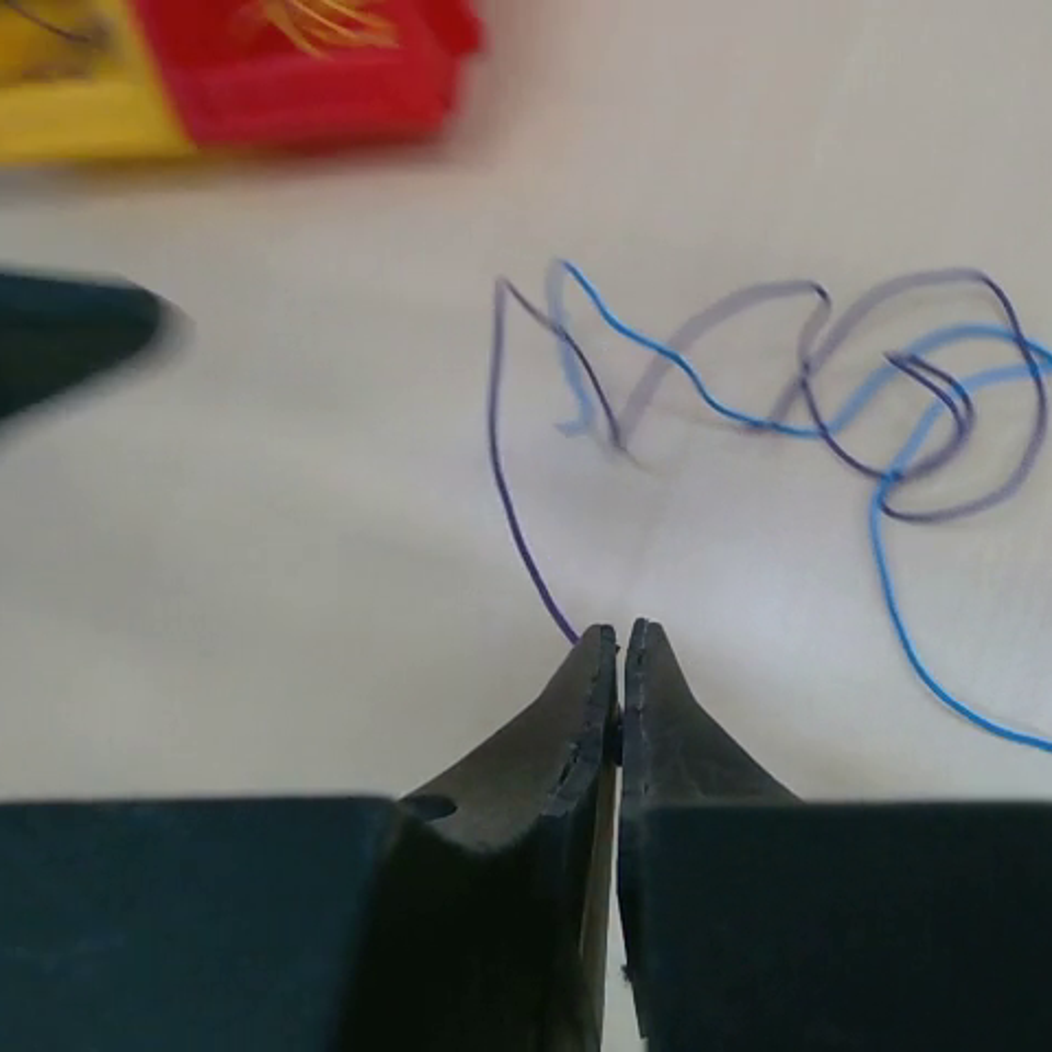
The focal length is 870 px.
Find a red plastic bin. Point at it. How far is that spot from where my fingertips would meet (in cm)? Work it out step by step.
Where the fingertips would meet: at (626, 644), depth: about 14.9 cm
Red plastic bin: at (246, 88), depth: about 33.5 cm
Forward = object depth - fingertip depth = 33.5 - 14.9 = 18.6 cm
Right of the fingertips: about -15.5 cm
Down from the fingertips: about -19.3 cm
Total distance = sqrt(forward^2 + right^2 + down^2) = sqrt(18.6^2 + (-15.5)^2 + (-19.3)^2) = 31.0 cm
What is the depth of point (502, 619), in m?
0.30
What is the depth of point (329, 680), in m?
0.31
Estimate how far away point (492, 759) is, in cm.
8.8
